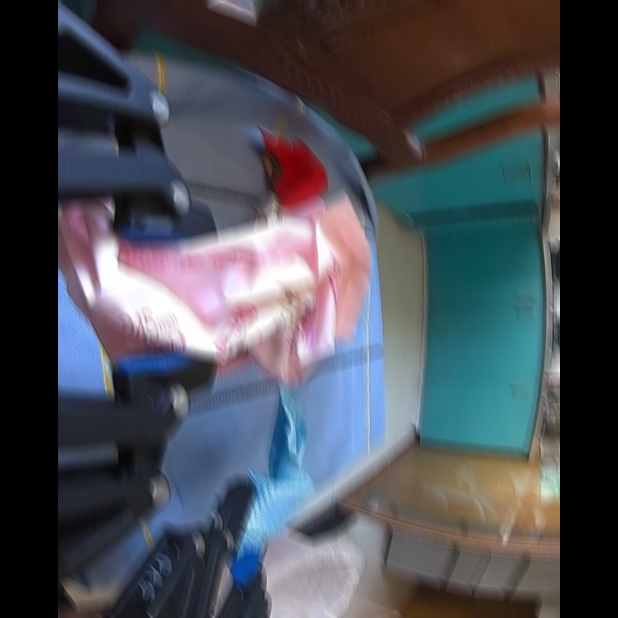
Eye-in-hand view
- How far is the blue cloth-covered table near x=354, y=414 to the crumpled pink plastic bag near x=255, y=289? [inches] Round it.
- 13 inches.
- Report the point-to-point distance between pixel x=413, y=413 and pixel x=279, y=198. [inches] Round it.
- 70 inches.
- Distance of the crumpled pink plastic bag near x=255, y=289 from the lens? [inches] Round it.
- 4 inches.
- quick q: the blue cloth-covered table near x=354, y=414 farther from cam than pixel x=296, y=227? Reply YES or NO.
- YES.
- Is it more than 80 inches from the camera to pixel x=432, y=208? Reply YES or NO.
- NO.
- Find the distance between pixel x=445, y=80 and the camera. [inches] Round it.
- 8 inches.
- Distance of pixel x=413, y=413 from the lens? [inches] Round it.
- 68 inches.
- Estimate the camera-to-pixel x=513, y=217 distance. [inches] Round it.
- 46 inches.
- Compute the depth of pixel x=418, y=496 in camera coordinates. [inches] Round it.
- 45 inches.
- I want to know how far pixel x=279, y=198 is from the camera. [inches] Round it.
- 10 inches.
